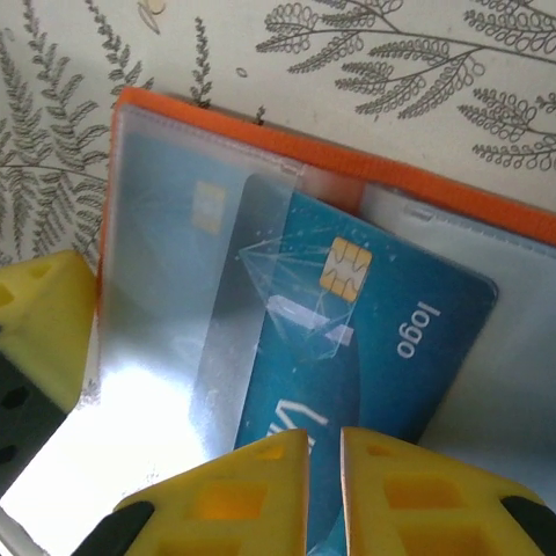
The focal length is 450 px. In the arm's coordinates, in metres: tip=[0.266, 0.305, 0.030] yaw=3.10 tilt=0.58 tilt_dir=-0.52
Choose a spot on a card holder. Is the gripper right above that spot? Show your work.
Card holder: pixel (432, 191)
Where the gripper would land: (349, 426)
Offset right in the picture ≈ 0.018 m
Offset up in the picture ≈ 0.052 m
Picture right, in the arm's axes = (cos(yaw), sin(yaw)) = (cos(3.10), sin(3.10)) = (-0.999, 0.042)
Picture up, in the arm's axes = (-sin(yaw), cos(yaw)) = (-0.042, -0.999)
Move = offset right · picture right + offset up · picture up = 0.018 · (-0.999, 0.042) + 0.052 · (-0.042, -0.999) = (-0.020, -0.051) m
New position = tip + move = (0.266, 0.305) + (-0.020, -0.051) = (0.246, 0.254) m
Length of the move = √((-0.020)² + (-0.051)²) = 0.055 m
Lined up (within 0.02 m)? 0.055 ≥ 0.02, so no
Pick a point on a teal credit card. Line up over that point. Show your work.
Teal credit card: pixel (397, 349)
Where the gripper would land: (349, 426)
Offset right in the picture ≈ 0.011 m
Offset up in the picture ≈ 0.020 m
Picture right, in the arm's axes = (cos(yaw), sin(yaw)) = (cos(3.10), sin(3.10)) = (-0.999, 0.042)
Picture up, in the arm's axes = (-sin(yaw), cos(yaw)) = (-0.042, -0.999)
Move = offset right · picture right + offset up · picture up = 0.011 · (-0.999, 0.042) + 0.020 · (-0.042, -0.999) = (-0.012, -0.020) m
New position = tip + move = (0.266, 0.305) + (-0.012, -0.020) = (0.254, 0.285) m
Length of the move = √((-0.012)² + (-0.020)²) = 0.023 m
Lined up before moving (within 0.02 m)? 0.023 ≥ 0.02, so no
